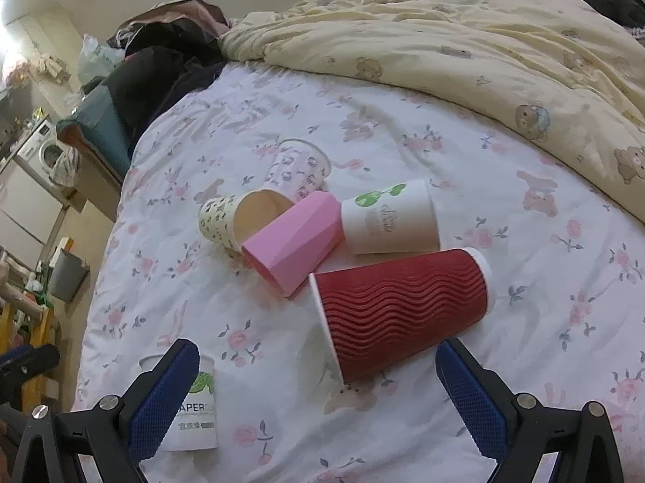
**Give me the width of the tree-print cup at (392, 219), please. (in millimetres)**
57 millimetres.

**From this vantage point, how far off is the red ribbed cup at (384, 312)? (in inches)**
6.8 inches.

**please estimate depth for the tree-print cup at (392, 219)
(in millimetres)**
233 millimetres.

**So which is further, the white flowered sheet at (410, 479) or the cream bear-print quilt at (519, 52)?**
The cream bear-print quilt.

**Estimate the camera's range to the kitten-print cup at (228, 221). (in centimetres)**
27.3 centimetres.

